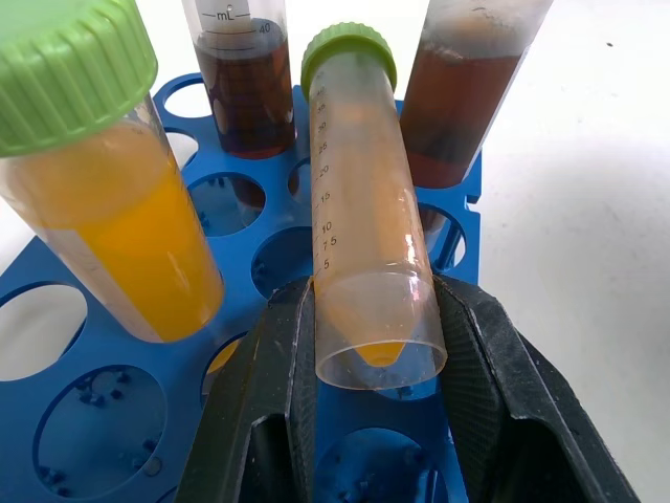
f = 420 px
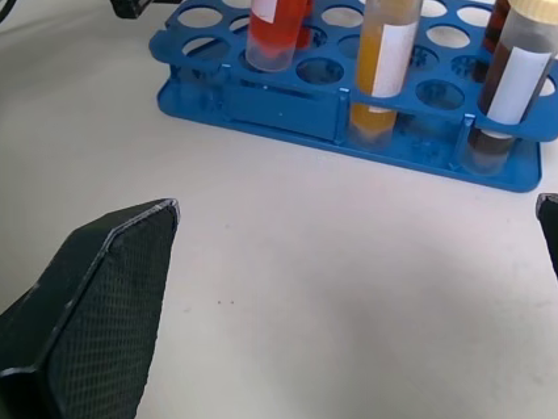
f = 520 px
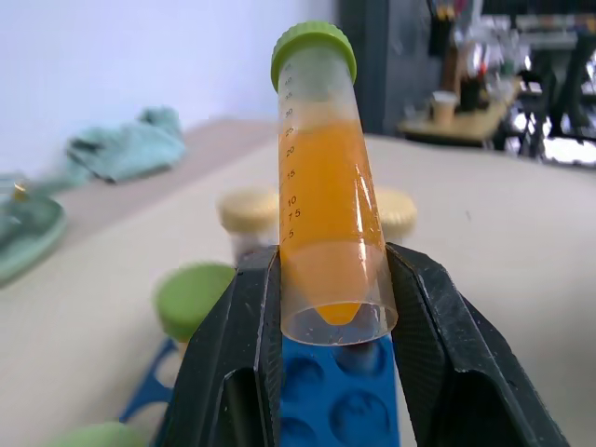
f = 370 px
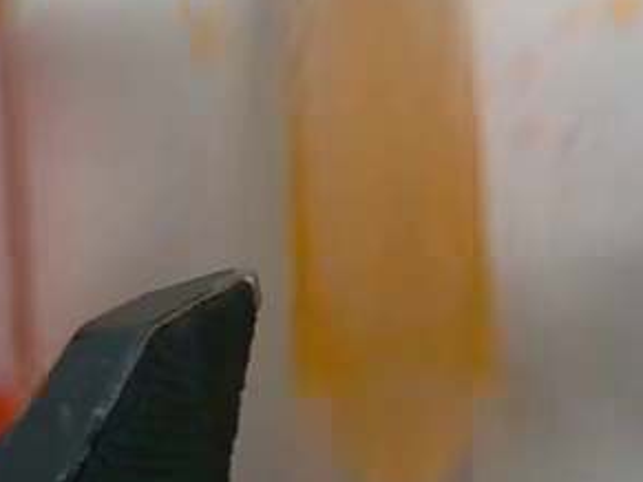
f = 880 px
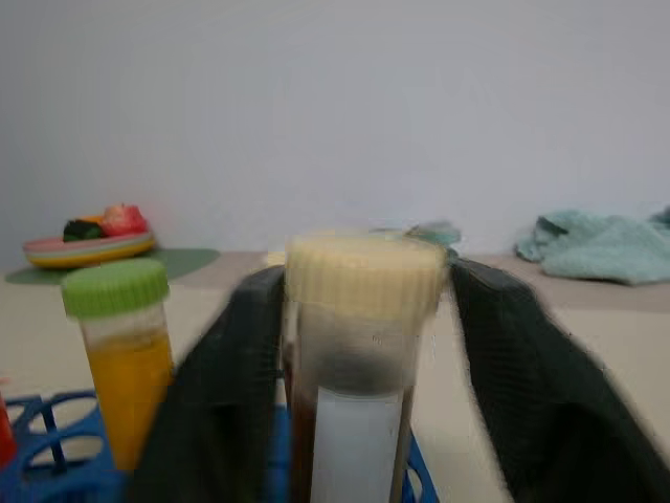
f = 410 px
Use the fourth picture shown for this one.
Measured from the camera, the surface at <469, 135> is 0.14 m away.
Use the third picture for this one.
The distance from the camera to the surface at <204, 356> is 0.06 m.
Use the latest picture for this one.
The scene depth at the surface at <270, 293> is 0.08 m.
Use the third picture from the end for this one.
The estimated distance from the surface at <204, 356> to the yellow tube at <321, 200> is 0.05 m.
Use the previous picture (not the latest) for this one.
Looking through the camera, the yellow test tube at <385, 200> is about 0.13 m away.
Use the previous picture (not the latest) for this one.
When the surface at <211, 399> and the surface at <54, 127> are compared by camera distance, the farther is the surface at <54, 127>.
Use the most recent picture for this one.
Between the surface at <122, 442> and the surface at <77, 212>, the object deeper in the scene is the surface at <77, 212>.
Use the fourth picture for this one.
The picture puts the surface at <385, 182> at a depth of 0.13 m.
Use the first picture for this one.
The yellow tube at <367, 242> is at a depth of 0.09 m.
